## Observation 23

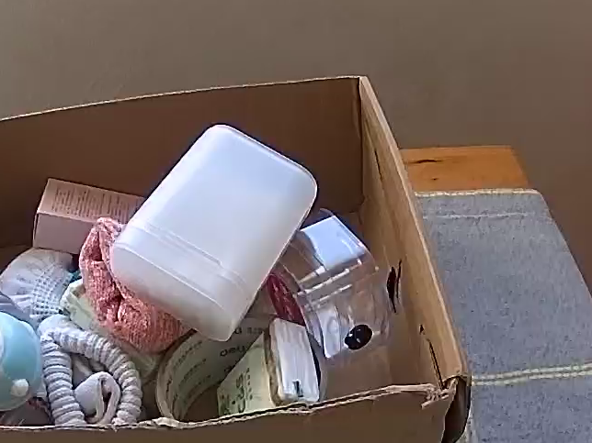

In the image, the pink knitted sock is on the left.
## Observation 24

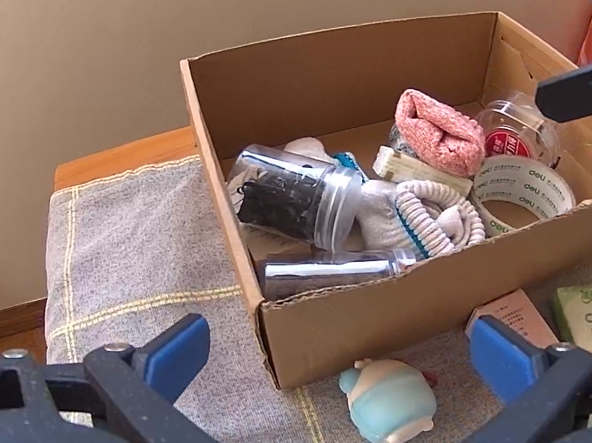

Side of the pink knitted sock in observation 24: right.
